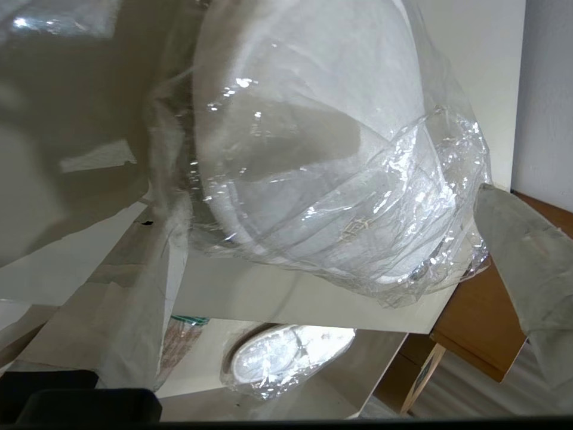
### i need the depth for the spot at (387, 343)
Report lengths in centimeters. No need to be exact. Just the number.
91

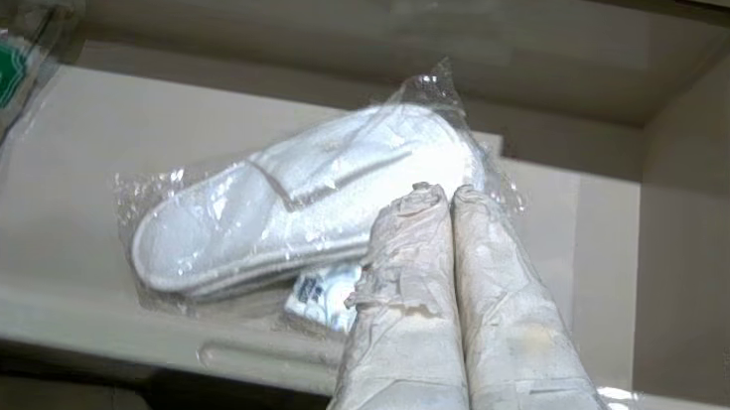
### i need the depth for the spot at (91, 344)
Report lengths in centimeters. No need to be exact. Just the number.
33

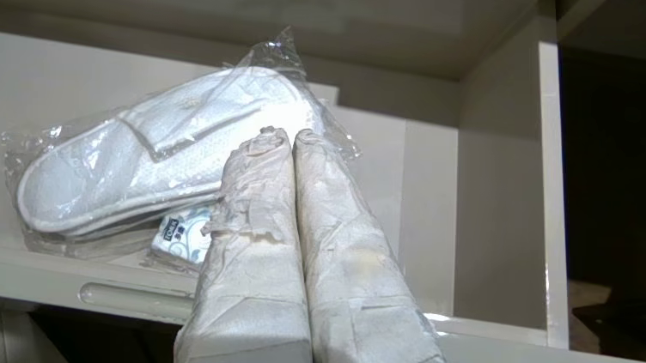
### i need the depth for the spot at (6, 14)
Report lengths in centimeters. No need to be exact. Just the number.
52

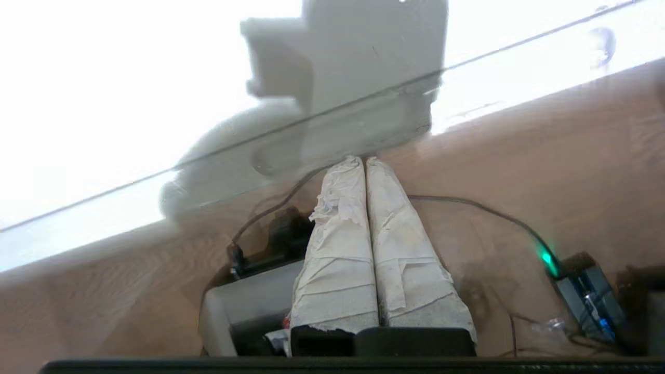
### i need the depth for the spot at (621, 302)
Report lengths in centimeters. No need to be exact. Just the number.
83

